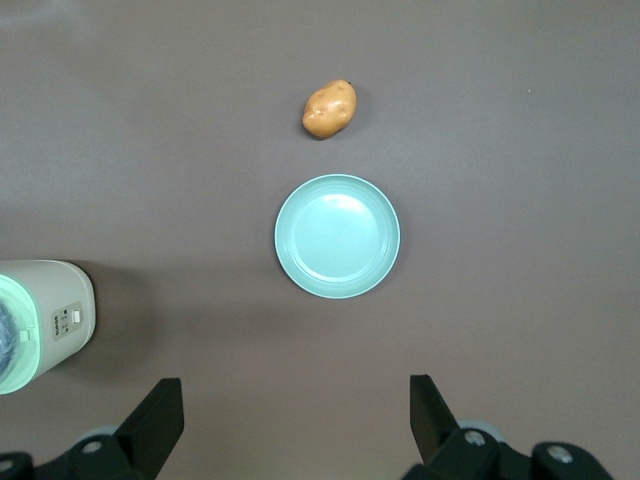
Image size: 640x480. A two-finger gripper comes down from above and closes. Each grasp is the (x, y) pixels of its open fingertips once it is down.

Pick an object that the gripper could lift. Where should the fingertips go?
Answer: [[315, 87], [344, 135]]

